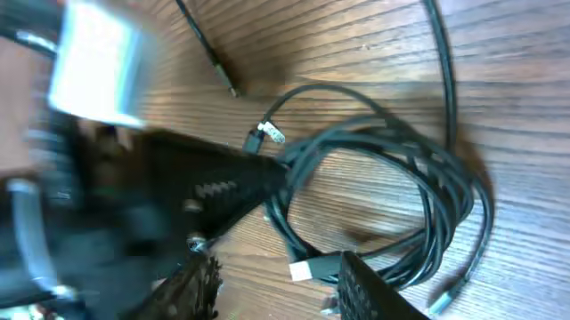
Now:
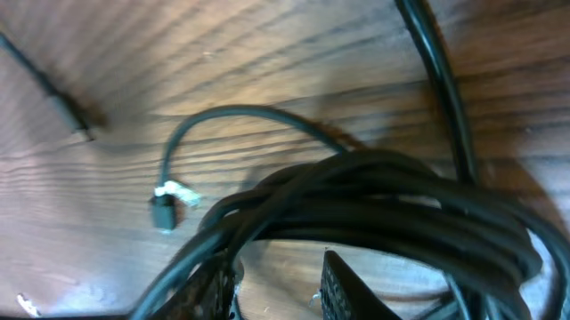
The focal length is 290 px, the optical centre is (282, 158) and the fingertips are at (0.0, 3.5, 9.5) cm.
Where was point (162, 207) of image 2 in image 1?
[256, 138]
